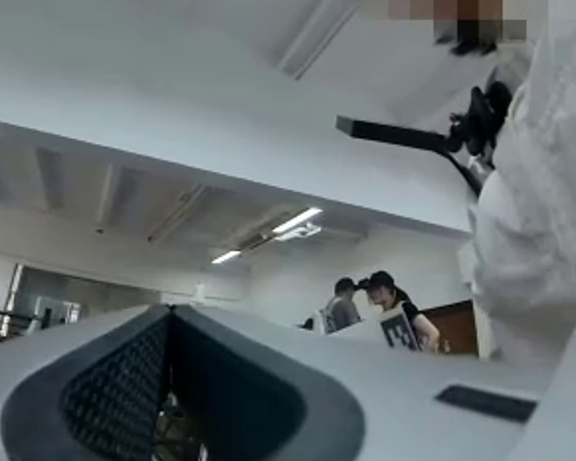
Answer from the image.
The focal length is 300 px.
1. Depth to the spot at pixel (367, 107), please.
328.5 centimeters.
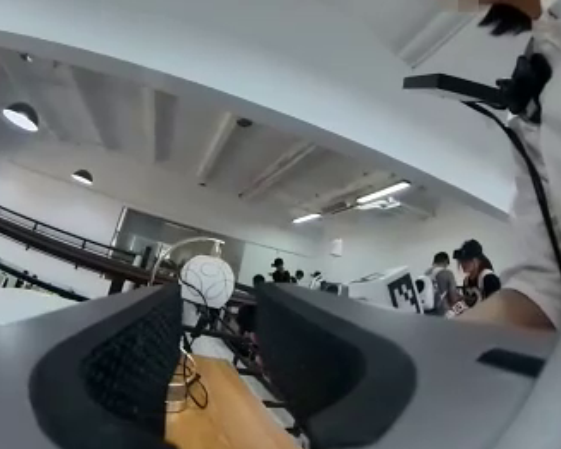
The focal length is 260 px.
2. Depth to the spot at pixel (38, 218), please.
465.3 centimeters.
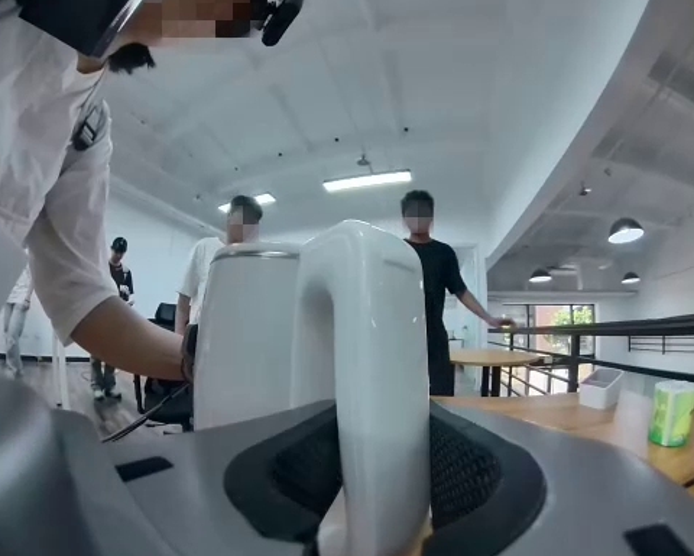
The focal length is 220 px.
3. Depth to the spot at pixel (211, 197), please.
455.2 centimeters.
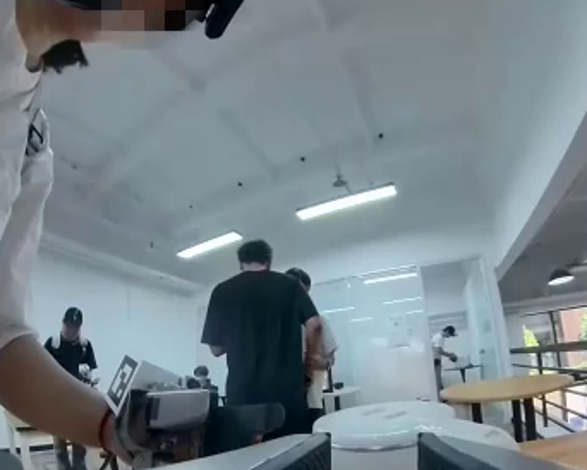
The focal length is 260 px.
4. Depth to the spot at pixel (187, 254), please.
416.5 centimeters.
